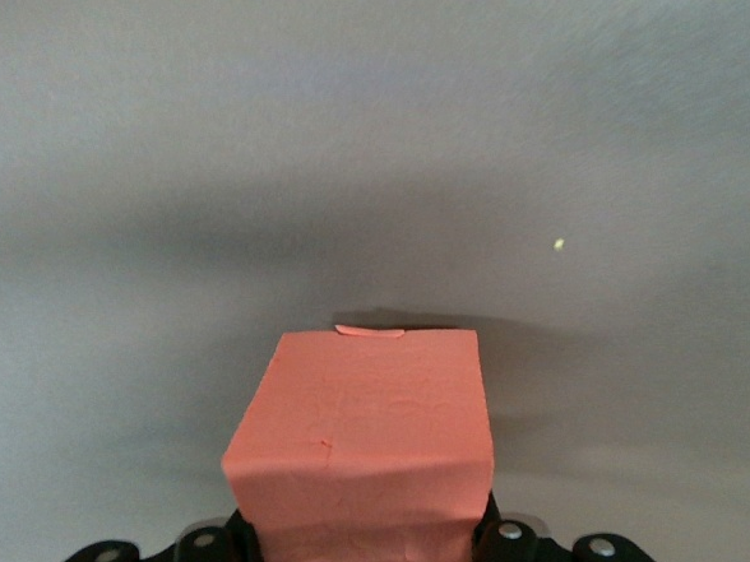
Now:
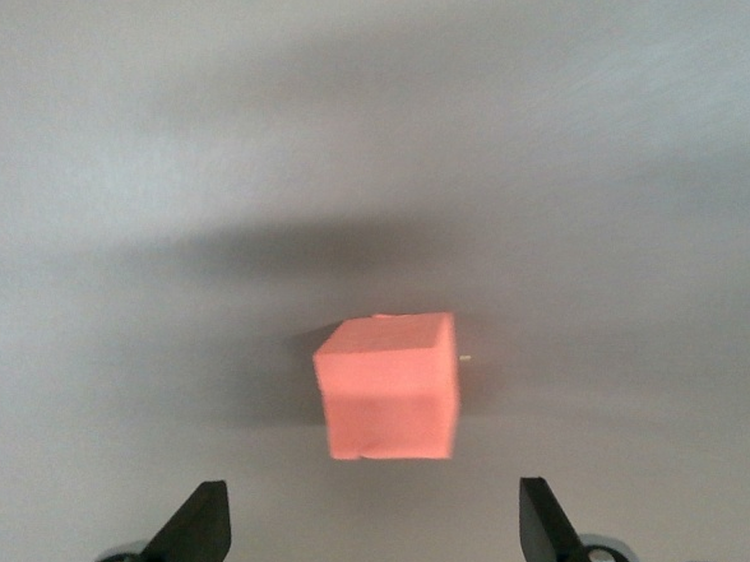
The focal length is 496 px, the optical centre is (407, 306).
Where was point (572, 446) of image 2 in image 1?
out of view
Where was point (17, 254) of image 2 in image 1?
out of view
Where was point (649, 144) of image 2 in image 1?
out of view
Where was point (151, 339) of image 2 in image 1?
[33, 304]
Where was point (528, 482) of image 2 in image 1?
on the gripper
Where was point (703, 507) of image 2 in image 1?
out of view
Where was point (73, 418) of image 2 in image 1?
out of view
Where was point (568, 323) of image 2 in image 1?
out of view
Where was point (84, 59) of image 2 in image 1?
out of view
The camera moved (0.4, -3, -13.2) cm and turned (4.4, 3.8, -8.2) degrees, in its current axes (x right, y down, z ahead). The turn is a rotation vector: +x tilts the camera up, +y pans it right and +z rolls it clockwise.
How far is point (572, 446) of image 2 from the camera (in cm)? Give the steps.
In image 1: out of view, so can't triangulate
Depth ≈ 29.5 cm
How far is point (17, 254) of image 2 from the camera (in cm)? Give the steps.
In image 1: out of view, so can't triangulate
Depth ≈ 31.6 cm
